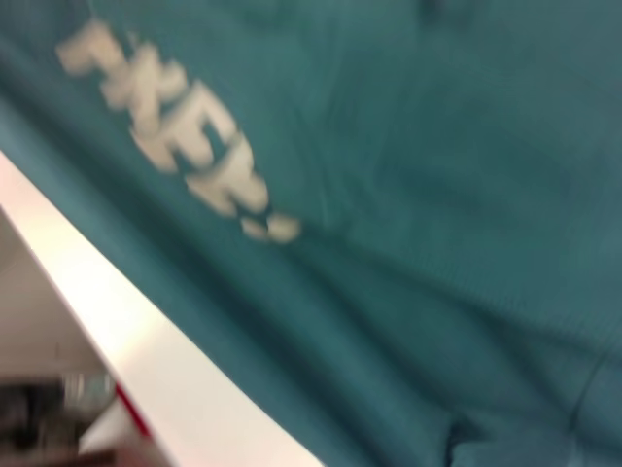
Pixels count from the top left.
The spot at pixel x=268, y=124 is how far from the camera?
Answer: Somewhere near 30.0 cm.
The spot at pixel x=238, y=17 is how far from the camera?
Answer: Somewhere near 31.7 cm.
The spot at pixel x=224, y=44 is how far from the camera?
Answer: Somewhere near 31.7 cm.
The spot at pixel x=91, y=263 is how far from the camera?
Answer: Somewhere near 32.2 cm.
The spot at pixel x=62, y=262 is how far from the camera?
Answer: Somewhere near 32.8 cm.
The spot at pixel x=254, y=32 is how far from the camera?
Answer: Somewhere near 31.2 cm.
